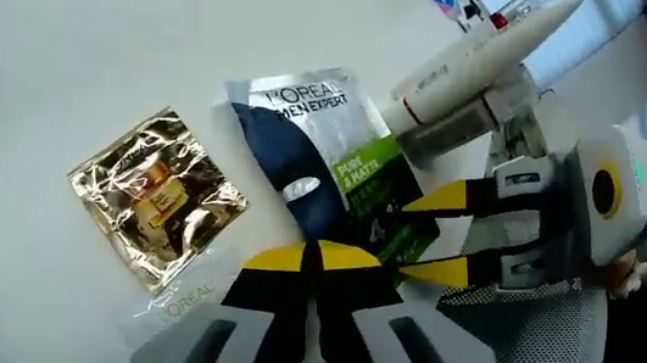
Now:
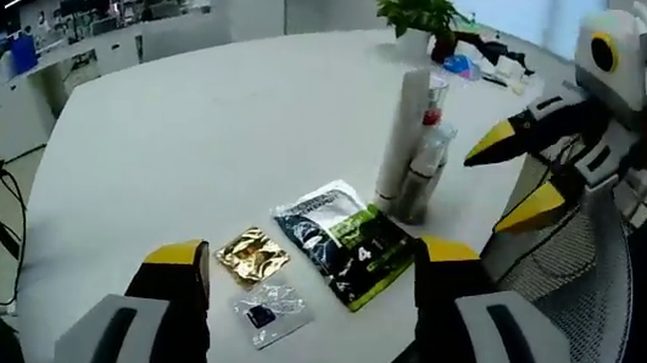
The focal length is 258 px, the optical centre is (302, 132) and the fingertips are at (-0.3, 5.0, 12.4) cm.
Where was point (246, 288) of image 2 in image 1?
[145, 283]
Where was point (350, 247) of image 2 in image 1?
[361, 215]
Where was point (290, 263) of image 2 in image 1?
[243, 218]
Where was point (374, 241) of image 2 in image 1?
[389, 209]
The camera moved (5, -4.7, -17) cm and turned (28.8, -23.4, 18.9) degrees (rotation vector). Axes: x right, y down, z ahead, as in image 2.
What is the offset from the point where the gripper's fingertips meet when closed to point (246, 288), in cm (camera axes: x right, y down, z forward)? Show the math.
Same point in image 1: (145, 283)
Lens distortion: large, but it has little effect on this depth
Without the rotation = (145, 283) rotated by (-28.8, 23.4, -18.9) degrees = (319, 563)
Disparity in y = 563 − 288 = 275 px
Pixels from centre = 563 − 132 = 431 px
Depth = (focal length × move down − pixels from centre × move ahead) / disparity = (258 × (-4.7) − 431 × (-17)) / 275 = (-1212.6 − (-7327)) / 275 = 6114.4 / 275 = 22.2 cm
Right of the camera ≈ -5.7 cm
Down from the camera ≈ 15.7 cm
From the fingertips = (right, down, depth) − fingertips = (-5.7, 15.7, 22.2) − (-0.3, 5.0, 12.4) = (-5.4, 10.7, 9.8) cm
Would closing now pinch that exact spot? no
